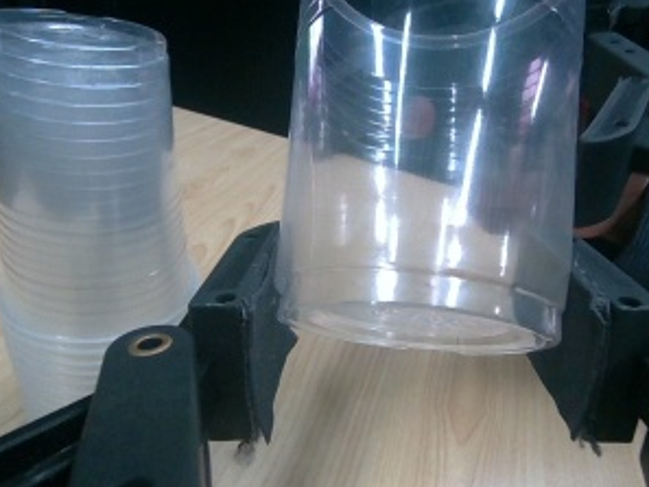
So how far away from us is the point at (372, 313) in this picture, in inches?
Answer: 3.0
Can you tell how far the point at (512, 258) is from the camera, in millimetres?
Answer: 74
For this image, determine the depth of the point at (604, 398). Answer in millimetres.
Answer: 75
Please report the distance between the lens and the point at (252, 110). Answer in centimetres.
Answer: 119.6
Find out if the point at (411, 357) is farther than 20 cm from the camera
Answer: yes
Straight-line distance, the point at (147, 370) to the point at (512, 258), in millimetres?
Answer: 57
